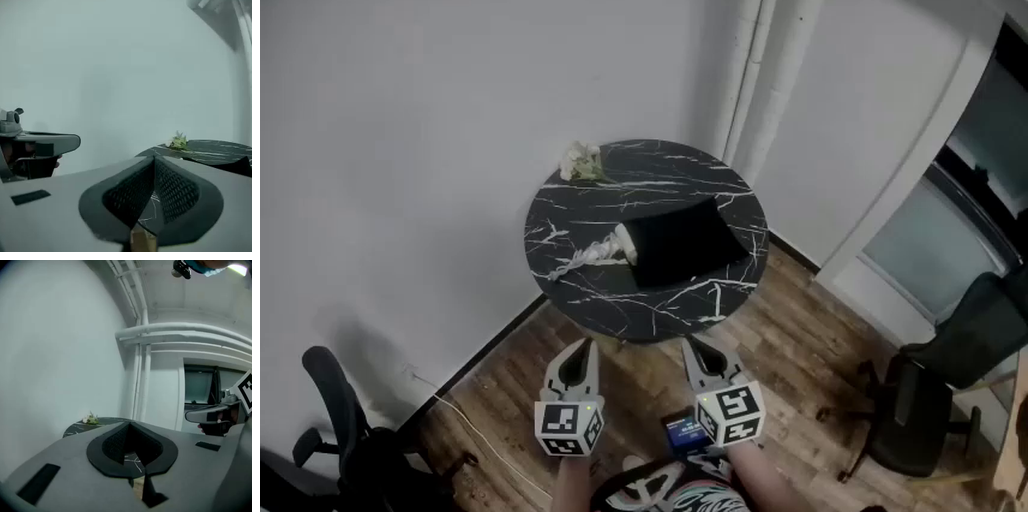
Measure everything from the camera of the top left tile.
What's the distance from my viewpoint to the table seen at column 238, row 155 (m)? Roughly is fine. about 0.48 m
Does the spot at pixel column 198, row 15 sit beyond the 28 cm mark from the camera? yep
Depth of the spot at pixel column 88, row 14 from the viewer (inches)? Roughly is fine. about 28 in
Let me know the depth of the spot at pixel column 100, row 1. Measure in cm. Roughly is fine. about 68 cm
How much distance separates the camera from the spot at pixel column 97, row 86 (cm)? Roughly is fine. about 82 cm
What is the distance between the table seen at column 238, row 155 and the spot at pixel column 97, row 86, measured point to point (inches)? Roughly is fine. about 39 in
